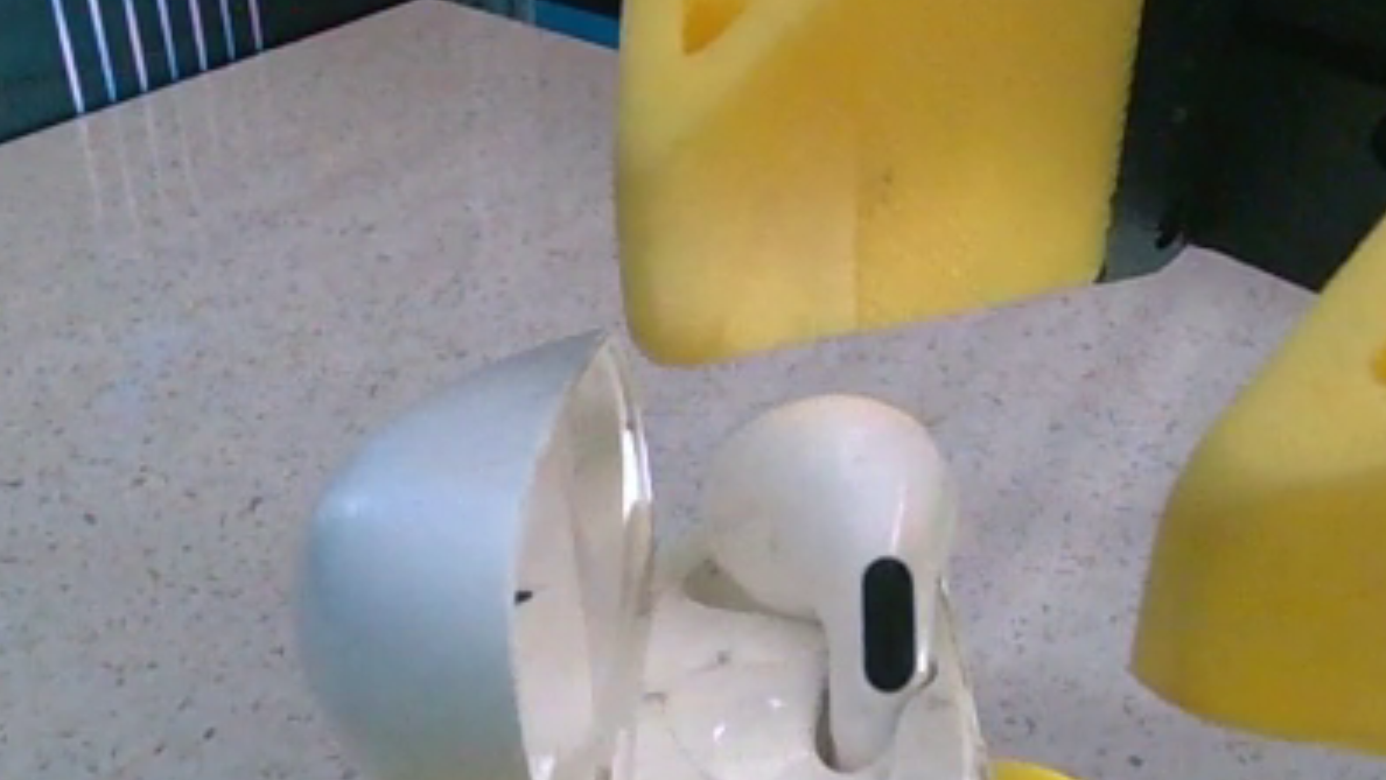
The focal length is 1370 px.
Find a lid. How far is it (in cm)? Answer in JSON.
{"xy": [474, 603], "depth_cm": 6.4}
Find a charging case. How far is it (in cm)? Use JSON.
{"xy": [544, 680], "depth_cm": 6.7}
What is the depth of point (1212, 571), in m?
0.057
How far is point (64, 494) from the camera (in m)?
0.415
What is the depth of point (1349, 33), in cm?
12.3
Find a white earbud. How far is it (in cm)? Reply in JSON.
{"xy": [831, 508], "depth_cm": 8.0}
